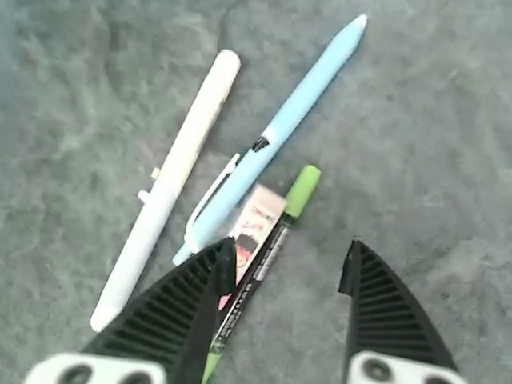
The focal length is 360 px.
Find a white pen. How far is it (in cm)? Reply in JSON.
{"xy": [158, 202], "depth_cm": 16.5}
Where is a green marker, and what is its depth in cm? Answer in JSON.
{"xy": [302, 188], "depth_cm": 17.2}
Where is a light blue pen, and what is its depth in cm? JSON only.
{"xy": [246, 168], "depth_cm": 16.4}
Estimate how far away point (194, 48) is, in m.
0.167
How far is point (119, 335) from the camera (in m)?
0.085
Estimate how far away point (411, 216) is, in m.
0.183
